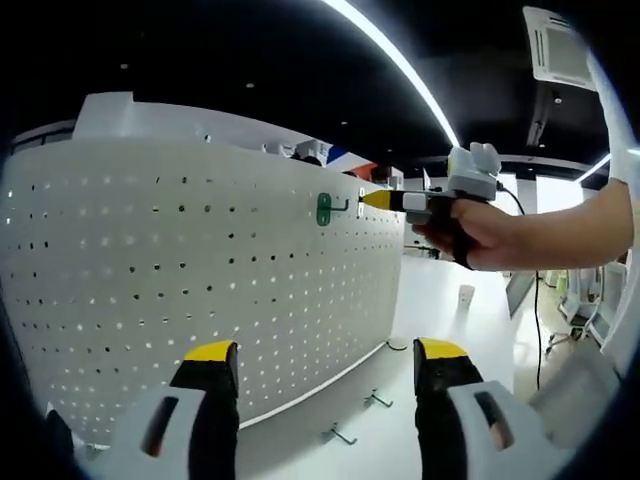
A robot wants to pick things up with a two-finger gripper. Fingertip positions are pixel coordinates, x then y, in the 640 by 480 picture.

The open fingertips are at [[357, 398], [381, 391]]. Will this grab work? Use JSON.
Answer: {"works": true}

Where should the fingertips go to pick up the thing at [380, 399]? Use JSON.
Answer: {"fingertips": [[371, 384], [371, 410]]}

